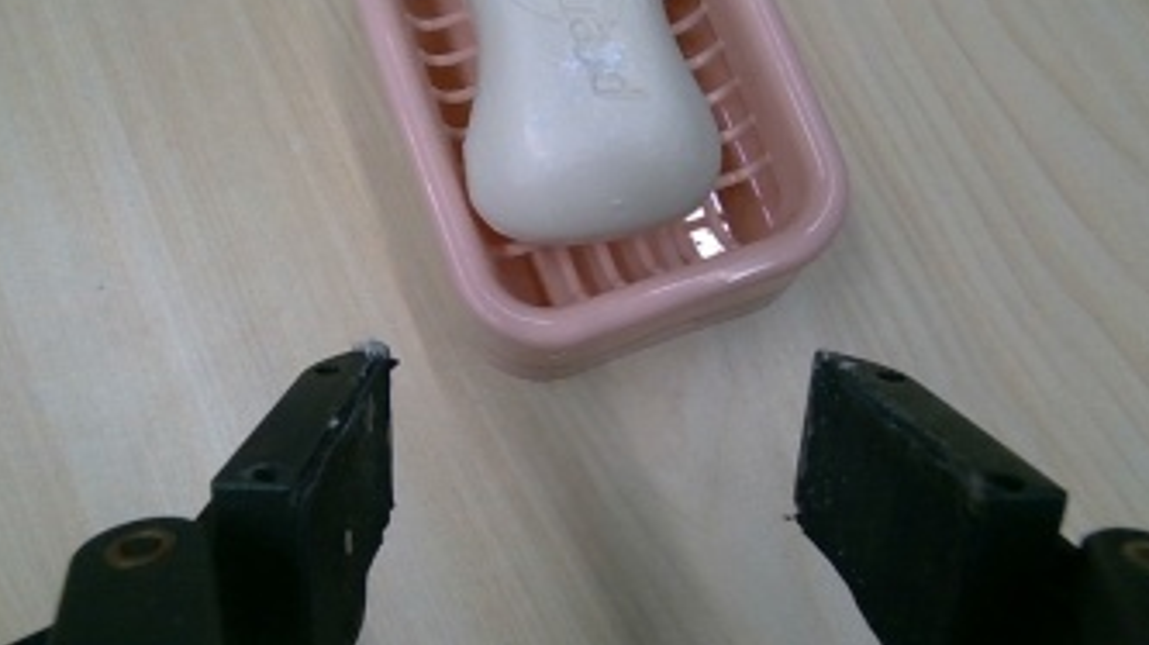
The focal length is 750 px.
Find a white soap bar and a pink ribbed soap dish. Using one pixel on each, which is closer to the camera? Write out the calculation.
White soap bar: pixel (591, 153), depth ≈ 13.9 cm
Pink ribbed soap dish: pixel (577, 301), depth ≈ 16.1 cm
Compare the depths: 13.9 < 16.1
Closer: white soap bar
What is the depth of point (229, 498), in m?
0.067
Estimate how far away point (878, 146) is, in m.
0.189
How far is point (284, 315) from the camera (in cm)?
18.1
